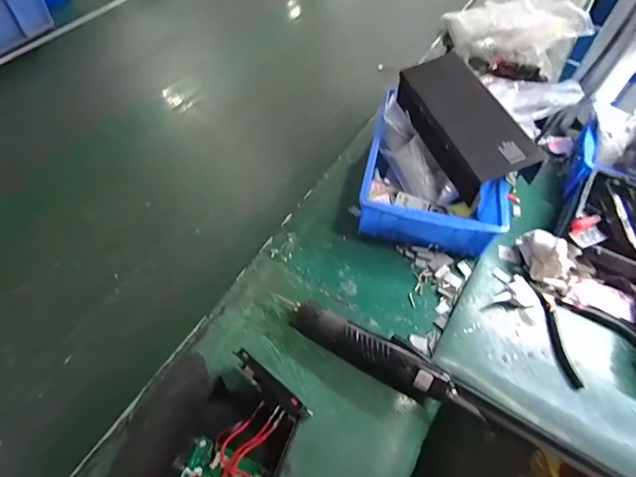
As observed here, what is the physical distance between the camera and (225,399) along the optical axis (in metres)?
0.466

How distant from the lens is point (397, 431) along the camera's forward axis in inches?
17.89

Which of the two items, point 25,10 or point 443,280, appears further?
point 25,10

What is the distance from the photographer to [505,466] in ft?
3.105

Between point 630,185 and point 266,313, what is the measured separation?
54.9 cm

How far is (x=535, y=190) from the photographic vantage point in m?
0.665

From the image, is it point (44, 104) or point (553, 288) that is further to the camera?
point (44, 104)

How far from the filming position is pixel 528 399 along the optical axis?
49.0 centimetres

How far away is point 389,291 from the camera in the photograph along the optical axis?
570mm

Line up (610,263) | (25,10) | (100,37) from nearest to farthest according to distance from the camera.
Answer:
(610,263) < (25,10) < (100,37)

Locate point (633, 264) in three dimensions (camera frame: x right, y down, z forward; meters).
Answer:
(0.406, 0.033, 0.528)

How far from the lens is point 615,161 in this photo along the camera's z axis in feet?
2.005

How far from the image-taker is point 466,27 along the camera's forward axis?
3.114 ft

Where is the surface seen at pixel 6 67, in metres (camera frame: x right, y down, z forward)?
(-0.766, -0.420, 0.938)

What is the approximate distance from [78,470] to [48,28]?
103.2 cm

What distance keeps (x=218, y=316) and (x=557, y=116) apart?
69.8 centimetres

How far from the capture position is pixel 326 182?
2.280ft

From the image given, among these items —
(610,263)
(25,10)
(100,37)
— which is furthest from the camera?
(100,37)

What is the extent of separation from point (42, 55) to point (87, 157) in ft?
0.910

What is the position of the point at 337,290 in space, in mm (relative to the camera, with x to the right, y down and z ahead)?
(27, 74, 561)

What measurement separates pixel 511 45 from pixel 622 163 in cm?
43.2

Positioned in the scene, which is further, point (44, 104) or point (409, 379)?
point (44, 104)

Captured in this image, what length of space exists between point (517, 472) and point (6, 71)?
1548mm
